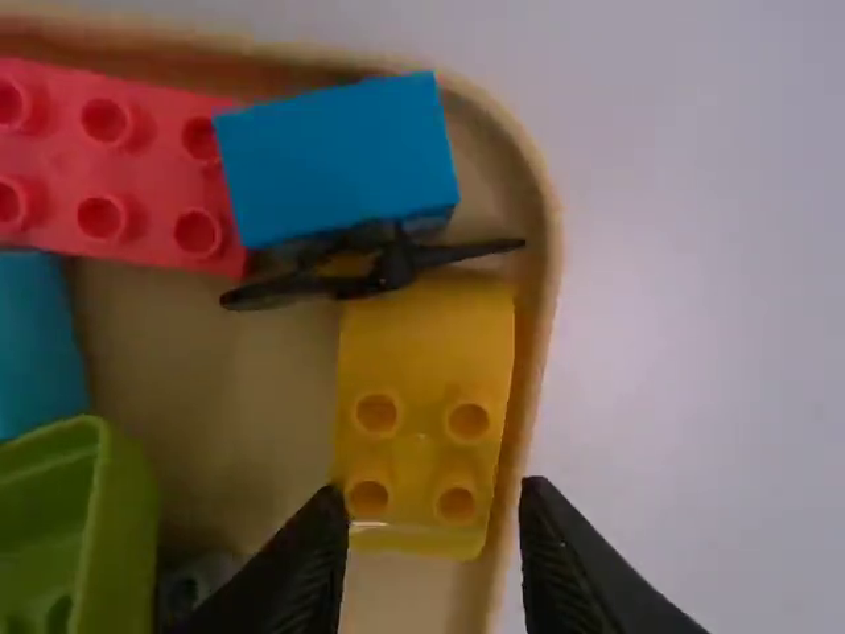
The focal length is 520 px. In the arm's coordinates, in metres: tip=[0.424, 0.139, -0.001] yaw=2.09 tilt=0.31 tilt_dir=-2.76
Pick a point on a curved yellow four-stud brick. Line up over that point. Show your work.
Curved yellow four-stud brick: at (425, 398)
Where the gripper would land: (436, 508)
Gap right in the picture ≈ -0.002 m
Gap up in the picture ≈ 0.021 m
Picture right, in the arm's axes = (cos(yaw), sin(yaw)) = (cos(2.09), sin(2.09)) = (-0.496, 0.868)
Picture up, in the arm's axes = (-sin(yaw), cos(yaw)) = (-0.868, -0.496)
Move = gap right * picture right + gap up * picture up = -0.002 * (-0.496, 0.868) + 0.021 * (-0.868, -0.496) = (-0.017, -0.012) m
New position = tip + move = (0.424, 0.139) + (-0.017, -0.012) = (0.407, 0.127) m
Length of the move = sqrt((-0.017)^2 + (-0.012)^2) = 0.021 m
Lined up already (within 0.02 m)? 0.021 >= 0.02, so no
